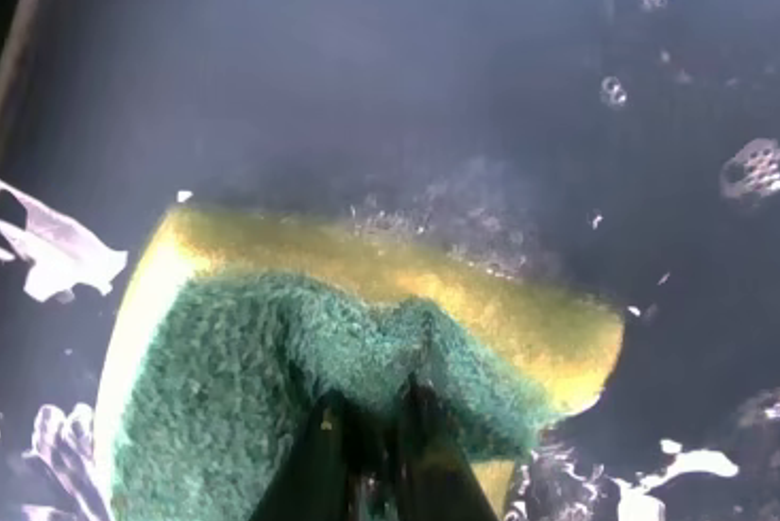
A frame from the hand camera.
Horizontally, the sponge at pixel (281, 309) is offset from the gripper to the left.
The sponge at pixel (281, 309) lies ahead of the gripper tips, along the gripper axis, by 0.005 m.
